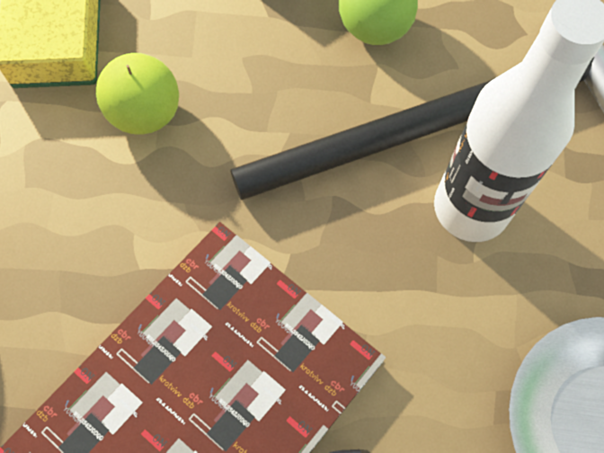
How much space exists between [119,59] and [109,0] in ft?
0.367

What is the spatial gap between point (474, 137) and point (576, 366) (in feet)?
0.626

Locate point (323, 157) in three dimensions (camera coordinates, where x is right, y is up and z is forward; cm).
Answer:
(1.6, 5.2, 54.9)

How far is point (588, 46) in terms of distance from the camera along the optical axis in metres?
0.342

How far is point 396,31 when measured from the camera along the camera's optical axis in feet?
1.902

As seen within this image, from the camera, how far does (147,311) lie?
0.514 m

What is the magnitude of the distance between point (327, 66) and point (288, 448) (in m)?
0.308

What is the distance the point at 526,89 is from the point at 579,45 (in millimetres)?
50

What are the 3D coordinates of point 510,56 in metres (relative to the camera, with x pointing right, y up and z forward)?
(0.177, 0.145, 0.612)

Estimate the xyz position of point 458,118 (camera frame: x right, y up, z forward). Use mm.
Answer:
(123, 85, 568)

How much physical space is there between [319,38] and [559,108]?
10.74 inches

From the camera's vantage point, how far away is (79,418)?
48.7cm

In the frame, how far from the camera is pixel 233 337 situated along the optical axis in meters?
0.508

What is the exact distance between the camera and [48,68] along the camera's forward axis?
572 mm

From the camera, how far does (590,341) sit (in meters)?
0.511

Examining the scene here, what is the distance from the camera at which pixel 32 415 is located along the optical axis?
0.488 m

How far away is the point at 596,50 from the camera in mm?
351

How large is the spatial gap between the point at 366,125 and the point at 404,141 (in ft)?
0.110
